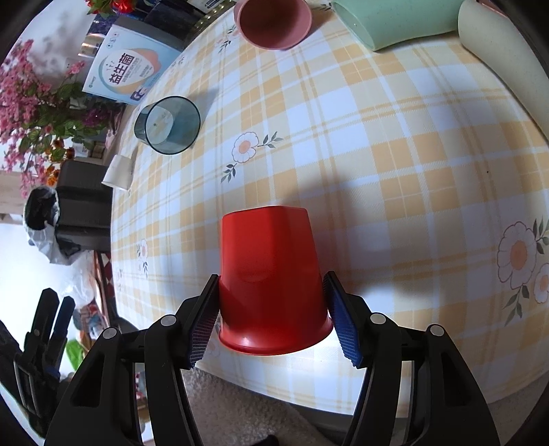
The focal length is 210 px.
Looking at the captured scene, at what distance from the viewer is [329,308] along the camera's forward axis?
0.320 ft

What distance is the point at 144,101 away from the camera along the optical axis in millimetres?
419

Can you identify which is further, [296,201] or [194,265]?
[194,265]

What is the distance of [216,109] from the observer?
21.2cm

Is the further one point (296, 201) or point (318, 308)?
point (296, 201)

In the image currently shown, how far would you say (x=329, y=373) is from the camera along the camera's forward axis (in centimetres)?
12.2

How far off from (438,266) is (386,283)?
3.4 centimetres

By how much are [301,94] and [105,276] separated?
113.5cm

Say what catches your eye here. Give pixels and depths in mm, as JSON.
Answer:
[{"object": "red cup", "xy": [271, 281], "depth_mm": 89}]

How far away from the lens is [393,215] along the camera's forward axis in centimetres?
10.9

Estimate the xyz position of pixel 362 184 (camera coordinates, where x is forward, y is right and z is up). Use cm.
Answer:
(12.1, 5.7, 2.7)

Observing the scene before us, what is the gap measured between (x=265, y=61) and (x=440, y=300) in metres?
0.259

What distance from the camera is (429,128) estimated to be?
9.4 cm

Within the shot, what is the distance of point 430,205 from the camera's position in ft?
0.315

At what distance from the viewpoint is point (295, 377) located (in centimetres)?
13.7

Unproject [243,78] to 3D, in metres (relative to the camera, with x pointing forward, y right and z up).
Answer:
(0.192, -0.030, 0.166)

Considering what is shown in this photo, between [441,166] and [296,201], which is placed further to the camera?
[296,201]

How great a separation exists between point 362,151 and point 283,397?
0.203 meters
